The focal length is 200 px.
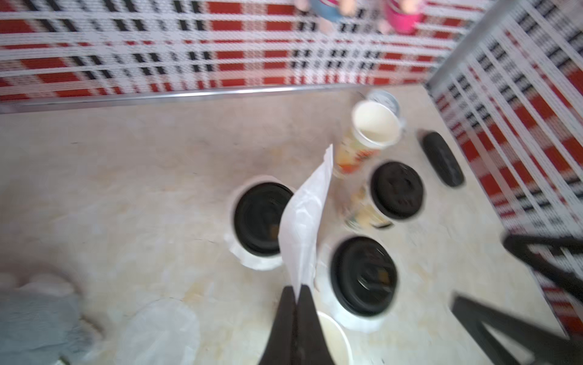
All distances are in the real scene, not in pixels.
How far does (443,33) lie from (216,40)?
626 mm

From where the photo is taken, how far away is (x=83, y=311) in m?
0.326

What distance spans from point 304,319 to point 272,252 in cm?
17.8

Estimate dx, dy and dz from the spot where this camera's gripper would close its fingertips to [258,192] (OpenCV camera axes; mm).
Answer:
(-44, -36, 159)

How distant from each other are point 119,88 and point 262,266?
558mm

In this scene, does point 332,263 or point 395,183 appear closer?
point 332,263

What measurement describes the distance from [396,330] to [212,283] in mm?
365

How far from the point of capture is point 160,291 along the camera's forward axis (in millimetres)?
354

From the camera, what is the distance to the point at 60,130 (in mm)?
423

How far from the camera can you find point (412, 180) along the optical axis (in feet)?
1.017

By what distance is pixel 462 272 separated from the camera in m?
0.474

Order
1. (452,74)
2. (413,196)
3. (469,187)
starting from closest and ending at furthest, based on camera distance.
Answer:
1. (413,196)
2. (469,187)
3. (452,74)

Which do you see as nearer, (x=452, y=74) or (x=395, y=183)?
(x=395, y=183)

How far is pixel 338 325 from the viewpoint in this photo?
0.761 ft

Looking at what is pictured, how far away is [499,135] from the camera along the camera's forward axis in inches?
23.06

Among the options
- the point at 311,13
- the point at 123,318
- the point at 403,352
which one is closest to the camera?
the point at 123,318

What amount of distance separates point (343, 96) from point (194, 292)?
23.07 inches

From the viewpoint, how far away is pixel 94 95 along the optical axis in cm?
49.4

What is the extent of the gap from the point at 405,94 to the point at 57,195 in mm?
899

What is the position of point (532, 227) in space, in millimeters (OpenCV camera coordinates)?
(633, 119, 544)

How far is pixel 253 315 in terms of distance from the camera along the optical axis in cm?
36.7

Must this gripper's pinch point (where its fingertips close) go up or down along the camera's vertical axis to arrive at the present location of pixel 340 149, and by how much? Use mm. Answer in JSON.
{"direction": "up", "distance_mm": 110}

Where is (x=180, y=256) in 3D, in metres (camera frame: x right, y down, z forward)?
(-0.211, 0.132, 0.379)

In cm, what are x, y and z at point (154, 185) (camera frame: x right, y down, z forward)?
(-28.6, 1.1, 41.7)

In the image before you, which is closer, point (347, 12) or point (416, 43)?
point (347, 12)

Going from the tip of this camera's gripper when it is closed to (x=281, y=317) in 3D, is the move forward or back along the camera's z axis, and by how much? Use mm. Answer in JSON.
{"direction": "back", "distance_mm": 23}

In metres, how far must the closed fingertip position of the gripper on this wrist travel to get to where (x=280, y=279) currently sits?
0.329
